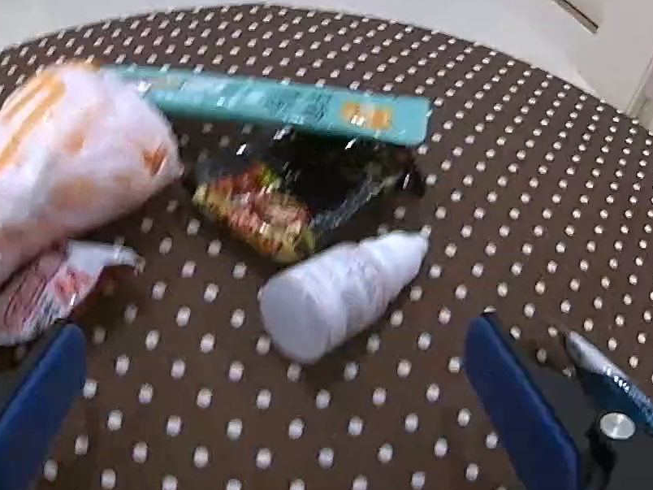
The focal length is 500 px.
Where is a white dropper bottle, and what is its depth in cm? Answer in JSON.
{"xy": [341, 292], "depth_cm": 13.4}
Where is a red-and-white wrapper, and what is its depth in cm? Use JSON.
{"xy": [42, 292], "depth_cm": 13.2}
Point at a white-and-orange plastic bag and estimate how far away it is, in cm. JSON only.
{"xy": [0, 201], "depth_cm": 12.4}
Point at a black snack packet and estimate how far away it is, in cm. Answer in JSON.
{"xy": [301, 186], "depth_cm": 17.2}
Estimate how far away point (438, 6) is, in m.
2.01
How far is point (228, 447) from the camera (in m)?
0.12
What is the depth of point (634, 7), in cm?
139.1
